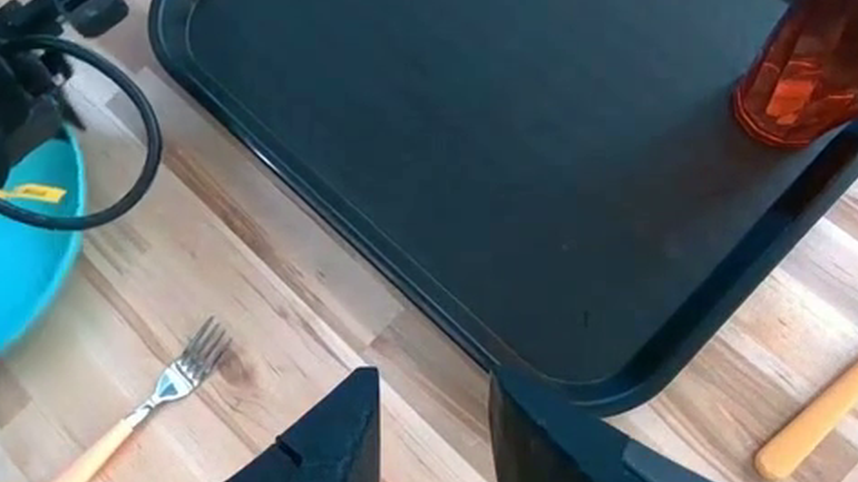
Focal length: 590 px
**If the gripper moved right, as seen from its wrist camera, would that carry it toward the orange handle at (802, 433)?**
yes

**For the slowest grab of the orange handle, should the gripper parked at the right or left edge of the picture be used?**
left

